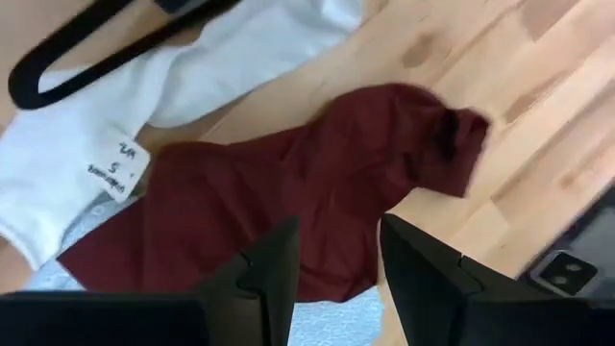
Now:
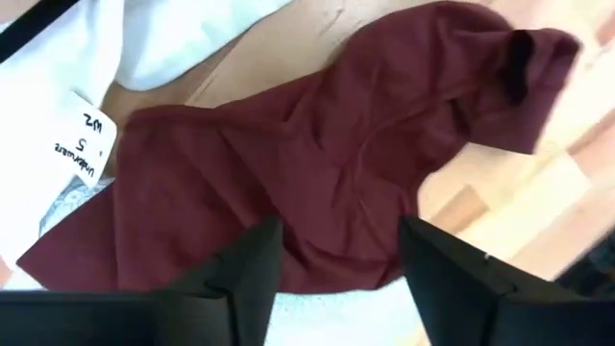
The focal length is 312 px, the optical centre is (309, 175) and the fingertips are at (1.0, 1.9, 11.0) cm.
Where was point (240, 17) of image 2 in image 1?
[249, 81]
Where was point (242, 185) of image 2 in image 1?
[247, 208]
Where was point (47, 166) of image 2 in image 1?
[82, 183]
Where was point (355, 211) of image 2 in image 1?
[328, 235]
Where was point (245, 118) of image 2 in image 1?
[252, 156]
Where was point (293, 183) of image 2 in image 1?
[285, 208]
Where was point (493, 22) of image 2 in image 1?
[432, 101]
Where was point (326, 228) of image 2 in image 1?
[307, 246]
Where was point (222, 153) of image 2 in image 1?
[233, 181]
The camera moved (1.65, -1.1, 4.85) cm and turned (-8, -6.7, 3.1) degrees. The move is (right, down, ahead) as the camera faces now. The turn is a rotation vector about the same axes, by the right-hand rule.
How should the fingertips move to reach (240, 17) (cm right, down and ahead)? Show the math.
In image 1: (249, 81)
Lens distortion: small
Corrected for the turn = (249, 81) rotated by (8, 6.7, -3.1) degrees = (278, 36)
Disparity in x = 278 - 240 = 38 px
Pixels from centre = 278 - 309 = -31 px
Depth = (focal length * move right - pixels from centre * move ahead) / disparity = (312 * 1.65 - (-31) * 4.85) / 38 = (514.8 - (-150.35)) / 38 = 665.15 / 38 = 17.5 cm
Right of the camera = (x - centre x) * depth / focal length = (240 - 309) * 17.5 / 312 = -3.9 cm
Down from the camera = (y - centre y) * depth / focal length = (17 - 175) * 17.5 / 312 = -8.9 cm
Offset = (right, down, depth) - fingertips = (-3.9, -8.9, 17.5) - (1.0, 1.9, 11.0) = (-4.9, -10.8, 6.5) cm
Would the fingertips close on that exact spot? no
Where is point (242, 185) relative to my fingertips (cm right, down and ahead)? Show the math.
In image 1: (247, 208)
Lens distortion: small
Corrected for the turn = (247, 208) rotated by (8, 6.7, -3.1) degrees = (285, 166)
Disparity in x = 285 - 242 = 43 px
Pixels from centre = 285 - 309 = -24 px
Depth = (focal length * move right - pixels from centre * move ahead) / disparity = (312 * 1.65 - (-24) * 4.85) / 43 = (514.8 - (-116.4)) / 43 = 631.2 / 43 = 14.7 cm
Right of the camera = (x - centre x) * depth / focal length = (242 - 309) * 14.7 / 312 = -3.2 cm
Down from the camera = (y - centre y) * depth / focal length = (185 - 175) * 14.7 / 312 = 0.5 cm
Offset = (right, down, depth) - fingertips = (-3.2, 0.5, 14.7) - (1.0, 1.9, 11.0) = (-4.2, -1.4, 3.7) cm
Would the fingertips close on that exact spot? no
